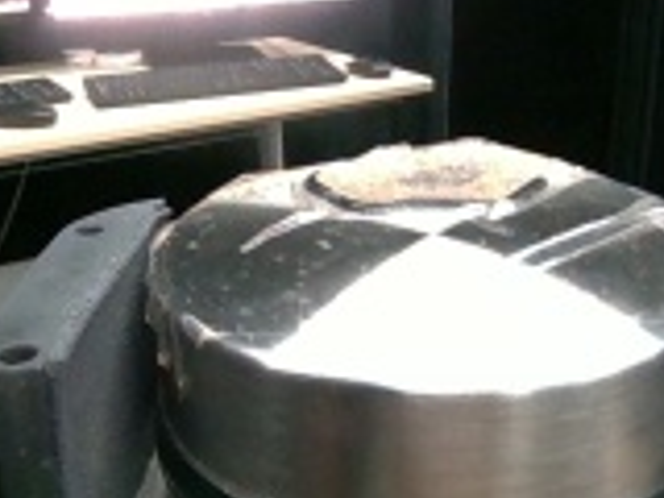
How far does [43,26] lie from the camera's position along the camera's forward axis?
1.873 meters

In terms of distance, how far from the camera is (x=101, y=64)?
6.034 ft

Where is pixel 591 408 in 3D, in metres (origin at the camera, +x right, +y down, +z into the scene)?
(0.020, 0.012, 0.070)

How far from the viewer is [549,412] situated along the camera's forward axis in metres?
0.069

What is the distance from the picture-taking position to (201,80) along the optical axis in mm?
1639

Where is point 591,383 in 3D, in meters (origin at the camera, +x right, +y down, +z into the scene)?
(0.020, 0.010, 0.070)

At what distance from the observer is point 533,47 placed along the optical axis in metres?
1.443

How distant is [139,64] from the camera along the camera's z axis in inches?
72.92

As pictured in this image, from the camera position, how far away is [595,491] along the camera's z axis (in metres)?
0.073

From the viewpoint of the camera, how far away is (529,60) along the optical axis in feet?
4.775

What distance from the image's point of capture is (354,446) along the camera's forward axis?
0.231 feet

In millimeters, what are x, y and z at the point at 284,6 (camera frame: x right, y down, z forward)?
(-105, -531, 1956)
